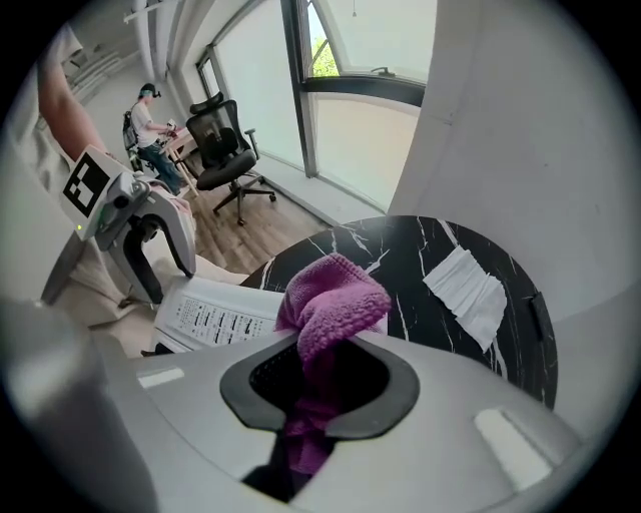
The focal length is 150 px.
The vector from the point at [242, 290] to the marbled table at [431, 336] has a length of 25.3 cm.
The direct distance between the point at [367, 185] and the point at [212, 319] works out to 128.9 cm.
Between the point at [242, 290] and the marbled table at [431, 336], the lens is nearest to the point at [242, 290].
Of the pair the point at [367, 185] and the point at [452, 304], the one farther out is the point at [367, 185].
Measured from the camera, the closer of the point at [240, 162] and the point at [292, 210] is the point at [240, 162].
The point at [452, 304] and the point at [292, 210] sit about 137.6 cm from each other.
Measured from the camera, the point at [219, 236] is 129.6 cm away.
The camera is separated from the point at [212, 319] by 12.5 cm.
